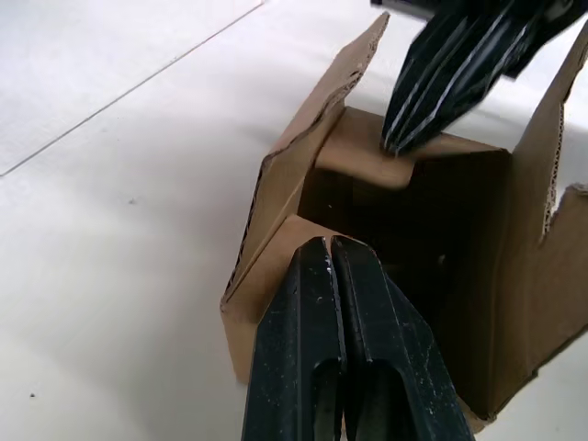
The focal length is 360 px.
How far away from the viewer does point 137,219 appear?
0.178 meters

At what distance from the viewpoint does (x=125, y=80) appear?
0.246 metres

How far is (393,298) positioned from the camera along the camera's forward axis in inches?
2.60

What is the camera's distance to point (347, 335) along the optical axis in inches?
2.41

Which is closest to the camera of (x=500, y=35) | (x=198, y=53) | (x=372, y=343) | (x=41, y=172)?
(x=372, y=343)

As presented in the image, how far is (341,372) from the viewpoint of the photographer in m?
0.057

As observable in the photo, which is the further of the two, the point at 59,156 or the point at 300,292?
the point at 59,156

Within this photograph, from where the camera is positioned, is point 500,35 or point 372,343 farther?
point 500,35

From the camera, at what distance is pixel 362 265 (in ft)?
0.240

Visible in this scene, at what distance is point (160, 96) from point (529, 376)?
0.246m

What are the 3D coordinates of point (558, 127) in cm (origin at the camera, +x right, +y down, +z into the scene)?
(6.4, -2.3, 8.8)

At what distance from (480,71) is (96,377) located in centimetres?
16.7

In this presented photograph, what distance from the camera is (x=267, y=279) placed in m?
0.096

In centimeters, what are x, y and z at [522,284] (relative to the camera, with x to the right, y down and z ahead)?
(4.7, 1.3, 7.5)

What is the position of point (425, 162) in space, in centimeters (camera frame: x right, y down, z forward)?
(4.6, -2.0, 12.8)

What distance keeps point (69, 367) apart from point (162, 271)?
4.9 cm

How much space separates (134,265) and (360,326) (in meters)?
0.131

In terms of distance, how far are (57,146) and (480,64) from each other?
0.705 ft

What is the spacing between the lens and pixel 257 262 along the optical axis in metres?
0.099

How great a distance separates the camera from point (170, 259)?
165 mm

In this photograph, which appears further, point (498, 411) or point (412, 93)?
point (412, 93)

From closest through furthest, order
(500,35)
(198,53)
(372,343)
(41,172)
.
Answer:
(372,343)
(500,35)
(41,172)
(198,53)

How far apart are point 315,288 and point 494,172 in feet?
0.296
